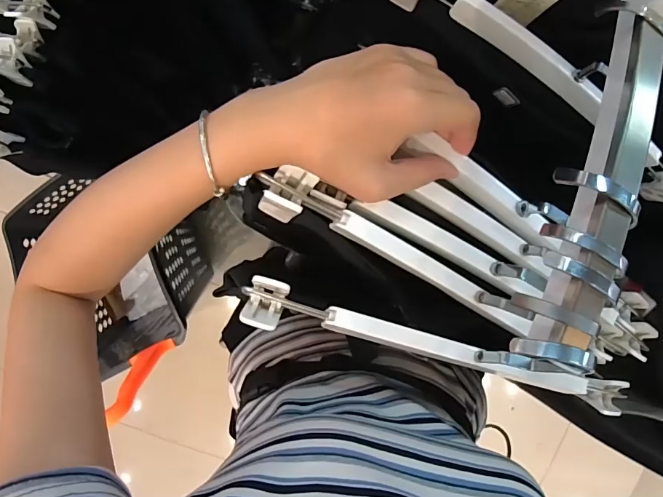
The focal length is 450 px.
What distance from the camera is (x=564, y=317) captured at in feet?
0.572

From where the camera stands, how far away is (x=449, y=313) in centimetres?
33.8

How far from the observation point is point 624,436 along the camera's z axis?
16.99 inches

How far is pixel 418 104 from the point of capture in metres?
0.203

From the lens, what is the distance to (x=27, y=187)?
1375 mm

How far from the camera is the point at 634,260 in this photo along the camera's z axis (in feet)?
1.088

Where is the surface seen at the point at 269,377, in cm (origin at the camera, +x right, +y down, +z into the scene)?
(-6.4, 12.9, 43.5)

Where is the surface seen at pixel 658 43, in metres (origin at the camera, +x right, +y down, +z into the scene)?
(0.168, -0.115, 0.171)

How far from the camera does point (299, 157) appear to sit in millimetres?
229

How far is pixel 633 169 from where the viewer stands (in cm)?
17.3

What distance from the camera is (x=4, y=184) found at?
4.628ft
